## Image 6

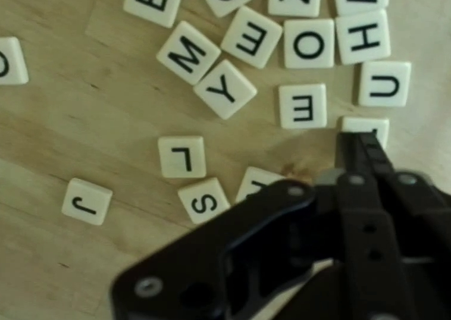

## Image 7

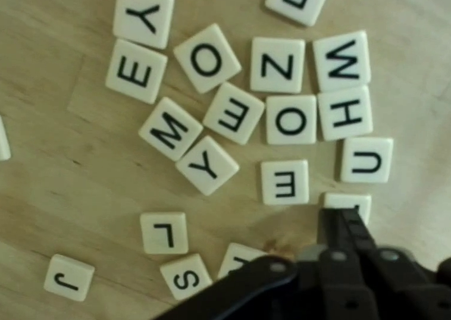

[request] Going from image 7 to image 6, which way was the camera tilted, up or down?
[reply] down
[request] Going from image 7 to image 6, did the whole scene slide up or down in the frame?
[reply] up
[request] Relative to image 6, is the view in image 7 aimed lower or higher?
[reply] higher
